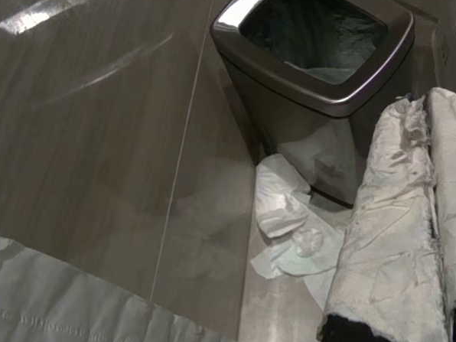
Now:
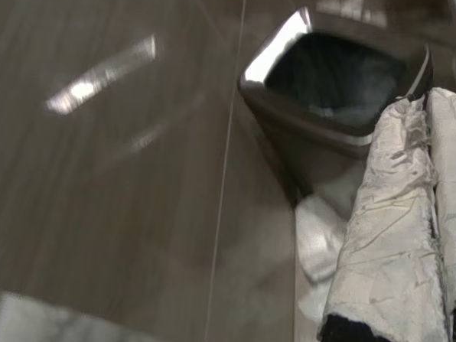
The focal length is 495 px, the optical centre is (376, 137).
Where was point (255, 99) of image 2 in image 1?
[227, 46]
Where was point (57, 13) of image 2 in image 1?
out of view
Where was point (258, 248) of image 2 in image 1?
[216, 201]
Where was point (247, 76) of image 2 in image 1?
[220, 22]
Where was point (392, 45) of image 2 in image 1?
[374, 7]
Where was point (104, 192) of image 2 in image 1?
[56, 123]
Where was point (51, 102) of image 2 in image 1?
[5, 19]
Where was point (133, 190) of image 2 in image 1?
[89, 126]
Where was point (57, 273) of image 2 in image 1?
out of view
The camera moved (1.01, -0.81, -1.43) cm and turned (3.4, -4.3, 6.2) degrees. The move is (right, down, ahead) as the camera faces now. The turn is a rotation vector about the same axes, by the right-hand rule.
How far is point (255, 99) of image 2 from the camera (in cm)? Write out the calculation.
In image 1: (227, 46)
Lens distortion: small
Without the rotation = (227, 46) rotated by (-3.4, 4.3, -6.2) degrees = (261, 92)
Parallax in y = 92 - 99 = -7 px, too small to triangulate
Depth ≈ 62.9 cm
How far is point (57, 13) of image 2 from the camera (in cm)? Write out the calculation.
In image 1: out of view, so can't triangulate
Depth ≈ 35.0 cm
